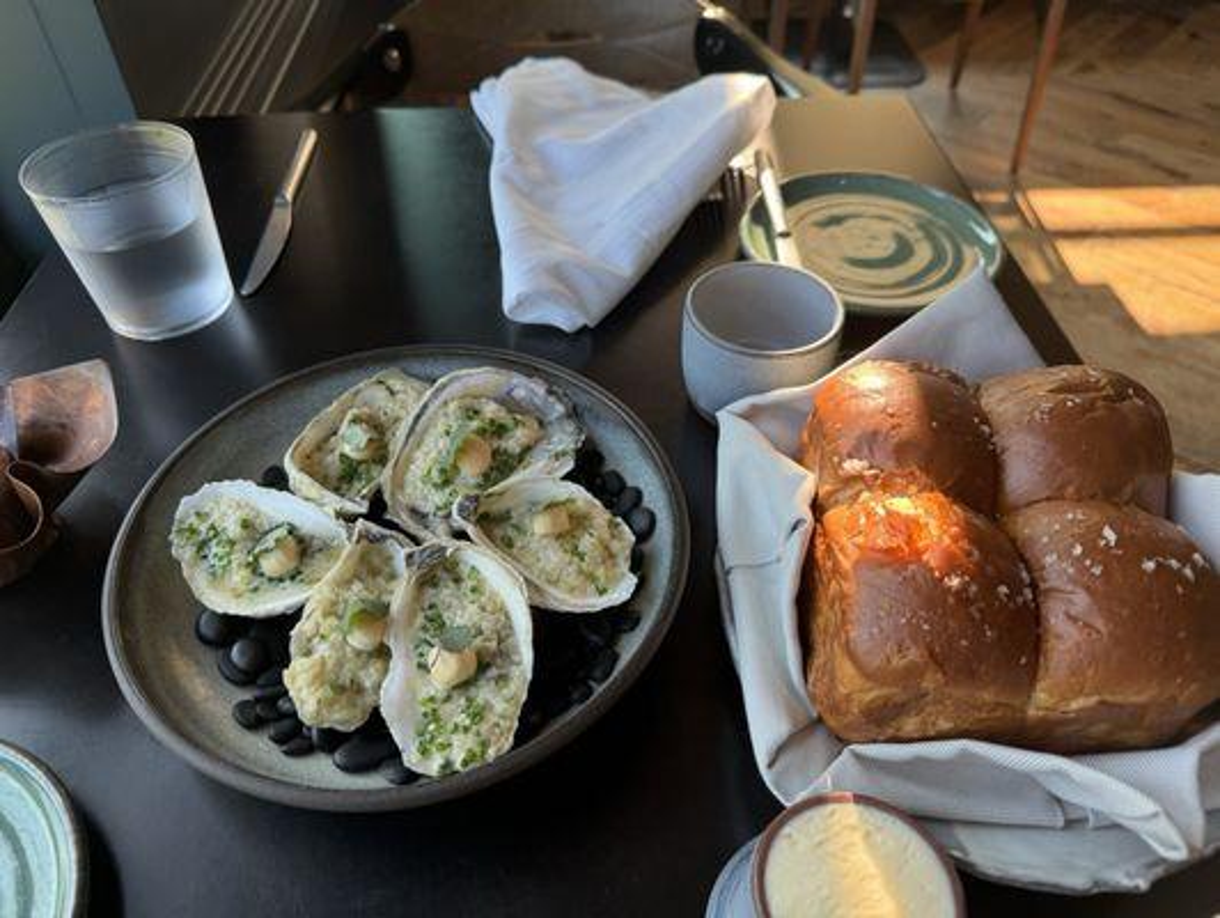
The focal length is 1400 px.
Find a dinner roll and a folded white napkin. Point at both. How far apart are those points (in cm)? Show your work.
Dinner roll: at (918, 623), depth ≈ 52.5 cm
Folded white napkin: at (599, 177), depth ≈ 83.5 cm
Difference in the image plane ≈ 25.9 cm
Depth difference = 83.5 - 52.5 = 31.0 cm
Distance = √(difference in the image plane² + depth difference²) = √(25.9² + 31.0²) = 40.4 cm
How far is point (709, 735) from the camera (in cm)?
56.8
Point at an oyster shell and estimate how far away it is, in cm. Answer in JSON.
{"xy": [457, 659], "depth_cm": 55.3}
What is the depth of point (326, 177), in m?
0.874
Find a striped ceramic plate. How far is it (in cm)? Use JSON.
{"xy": [877, 237], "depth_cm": 79.5}
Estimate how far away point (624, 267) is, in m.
0.775
